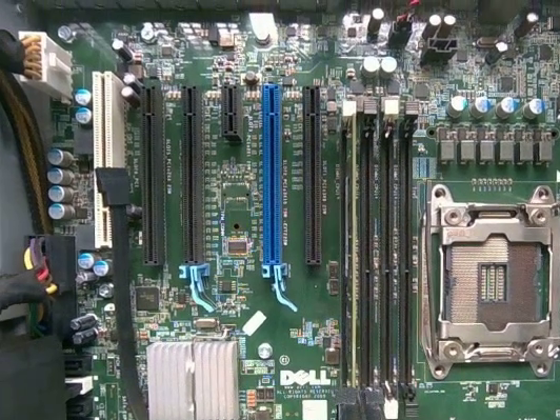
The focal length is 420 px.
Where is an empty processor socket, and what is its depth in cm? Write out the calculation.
Location: (497, 277)
Endpoints: (493, 203), (493, 362)
Apparent size = 362 - 203 = 159 px
Physical size ≈ 8.4 cm
Depth = focal length * physical size / apparent size = 420 * 8.4 / 159 = 22.2 cm
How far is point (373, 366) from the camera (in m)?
0.220
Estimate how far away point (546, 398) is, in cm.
22.6
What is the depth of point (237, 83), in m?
0.217
